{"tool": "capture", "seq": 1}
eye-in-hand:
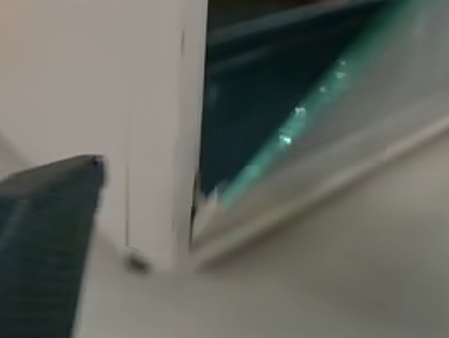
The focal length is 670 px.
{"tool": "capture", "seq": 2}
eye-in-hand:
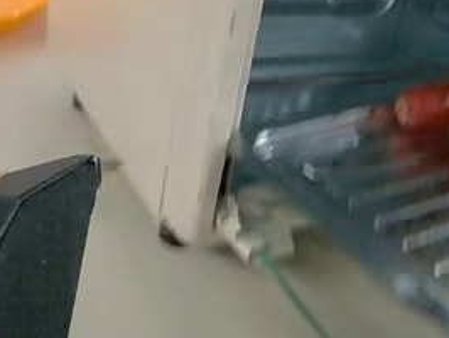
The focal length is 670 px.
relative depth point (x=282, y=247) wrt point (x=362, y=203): 5cm
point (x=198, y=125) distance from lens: 25cm
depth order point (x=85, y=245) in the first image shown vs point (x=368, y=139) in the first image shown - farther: point (x=368, y=139) in the first image shown
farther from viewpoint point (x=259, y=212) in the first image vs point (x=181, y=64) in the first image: point (x=259, y=212) in the first image
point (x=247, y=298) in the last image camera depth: 29cm
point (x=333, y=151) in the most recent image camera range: 25cm
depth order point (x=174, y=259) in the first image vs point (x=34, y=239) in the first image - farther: point (x=174, y=259) in the first image
